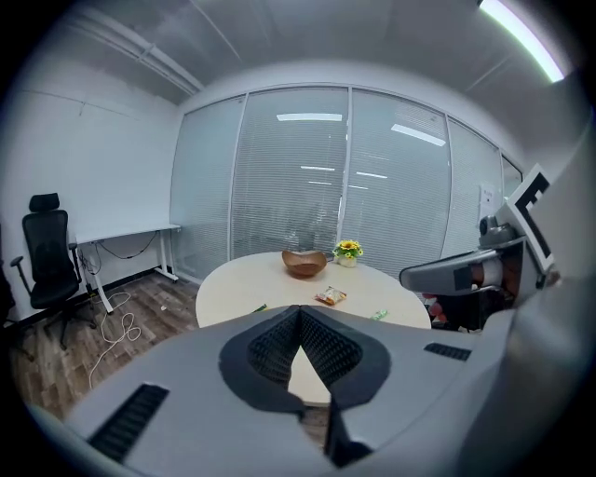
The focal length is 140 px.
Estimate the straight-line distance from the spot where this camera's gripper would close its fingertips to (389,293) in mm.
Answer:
648

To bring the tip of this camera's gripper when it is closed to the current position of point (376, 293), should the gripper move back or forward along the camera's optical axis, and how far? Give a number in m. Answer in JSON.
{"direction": "forward", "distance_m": 0.457}

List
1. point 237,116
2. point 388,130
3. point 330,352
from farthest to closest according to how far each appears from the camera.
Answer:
point 237,116 > point 388,130 > point 330,352

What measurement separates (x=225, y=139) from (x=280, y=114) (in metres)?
0.640

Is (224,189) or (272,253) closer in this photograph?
(272,253)

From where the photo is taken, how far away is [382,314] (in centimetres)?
40.3

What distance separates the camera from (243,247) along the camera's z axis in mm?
1404

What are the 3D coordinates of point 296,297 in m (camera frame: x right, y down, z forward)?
(-0.005, 0.222, 0.502)

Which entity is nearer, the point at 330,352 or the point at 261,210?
the point at 330,352

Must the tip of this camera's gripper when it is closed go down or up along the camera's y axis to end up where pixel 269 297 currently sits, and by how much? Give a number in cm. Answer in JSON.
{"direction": "down", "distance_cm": 16.2}

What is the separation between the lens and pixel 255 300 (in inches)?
17.84

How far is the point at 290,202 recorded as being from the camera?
4.096 ft

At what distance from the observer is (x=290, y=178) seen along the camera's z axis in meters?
1.214

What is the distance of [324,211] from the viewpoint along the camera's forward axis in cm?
120.9

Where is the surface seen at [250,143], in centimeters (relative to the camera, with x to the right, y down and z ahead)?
(-48.1, -95.1, 121.8)

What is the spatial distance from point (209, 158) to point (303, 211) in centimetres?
121.8

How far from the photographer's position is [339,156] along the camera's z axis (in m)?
1.107

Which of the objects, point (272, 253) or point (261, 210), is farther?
point (261, 210)

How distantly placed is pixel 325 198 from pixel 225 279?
99.0 centimetres

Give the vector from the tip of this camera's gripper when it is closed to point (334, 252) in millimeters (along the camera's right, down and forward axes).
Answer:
(233, 36, 792)

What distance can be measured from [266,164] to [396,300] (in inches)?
55.35

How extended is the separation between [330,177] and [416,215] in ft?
2.827

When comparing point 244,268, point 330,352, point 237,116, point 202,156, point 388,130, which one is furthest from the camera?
point 202,156

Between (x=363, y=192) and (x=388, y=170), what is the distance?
0.316 m

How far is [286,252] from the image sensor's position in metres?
0.780

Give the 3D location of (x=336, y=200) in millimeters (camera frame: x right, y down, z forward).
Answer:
(335, -328, 1175)

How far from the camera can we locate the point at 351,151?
106.8 centimetres
